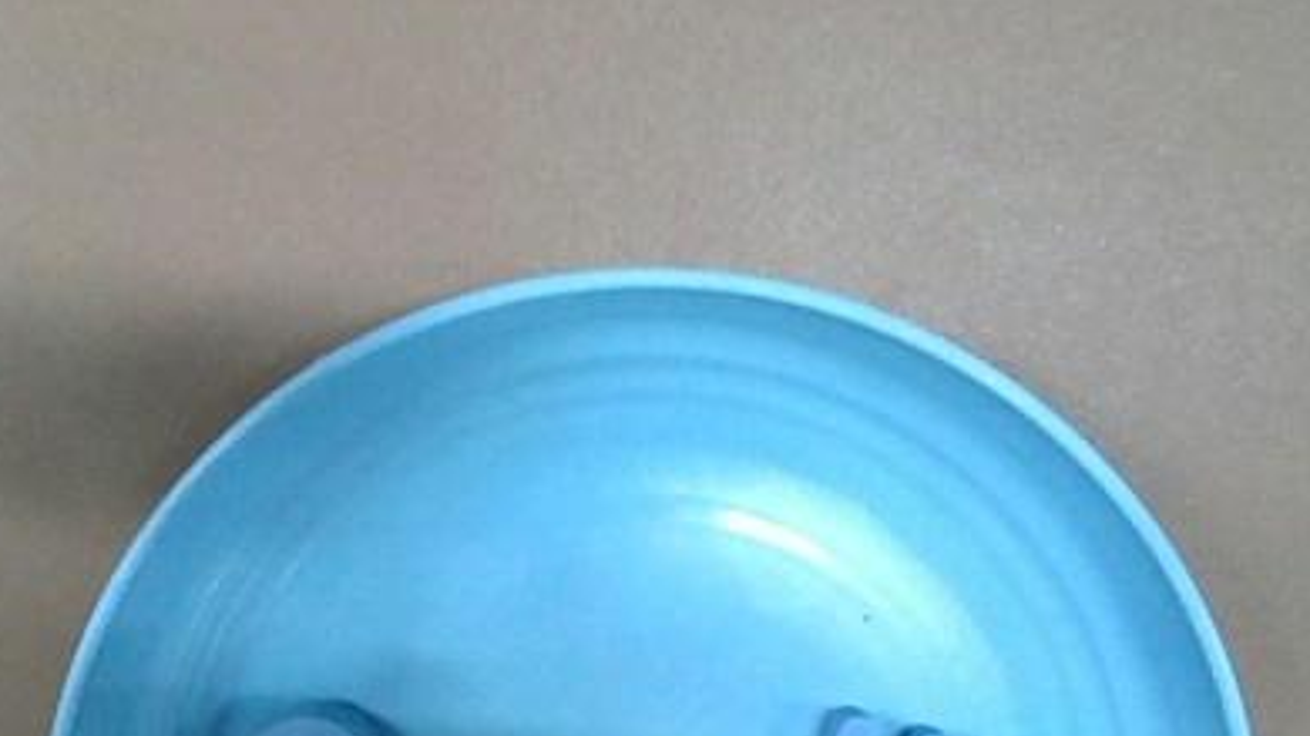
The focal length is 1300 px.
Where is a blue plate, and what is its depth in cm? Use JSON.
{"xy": [609, 519], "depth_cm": 22.3}
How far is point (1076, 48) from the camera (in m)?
0.22
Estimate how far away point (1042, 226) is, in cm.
22.1
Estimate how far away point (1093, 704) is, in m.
0.22
